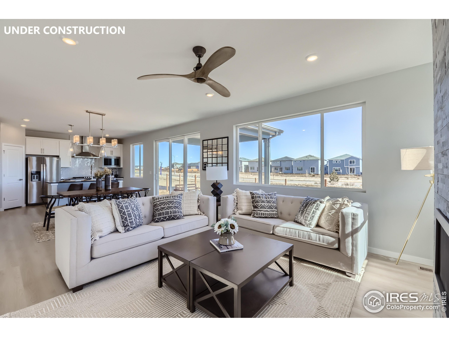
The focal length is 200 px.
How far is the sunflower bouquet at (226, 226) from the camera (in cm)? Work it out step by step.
Opposite edges: (211, 225), (236, 221)
Physical span ≈ 25.6 cm
Span in pixels = √((236 − 211)² + (225 − 221)²) = 25 px
Depth = focal length × physical span ÷ span in pixels = 200 × 25.6 ÷ 25 = 204.8 cm
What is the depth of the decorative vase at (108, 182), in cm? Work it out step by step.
Opposite edges: (107, 174), (107, 190)
Physical span ≈ 39.8 cm
Span in pixels = 190 − 174 = 16 px
Depth = focal length × physical span ÷ span in pixels = 200 × 39.8 ÷ 16 = 497.5 cm
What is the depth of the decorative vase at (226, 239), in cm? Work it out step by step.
Opposite edges: (218, 241), (235, 241)
Physical span ≈ 17.5 cm
Span in pixels = 235 − 218 = 17 px
Depth = focal length × physical span ÷ span in pixels = 200 × 17.5 ÷ 17 = 205.9 cm
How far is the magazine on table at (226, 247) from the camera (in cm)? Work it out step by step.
Opposite edges: (213, 245), (242, 245)
Physical span ≈ 29.9 cm
Span in pixels = 242 − 213 = 29 px
Depth = focal length × physical span ÷ span in pixels = 200 × 29.9 ÷ 29 = 206.2 cm
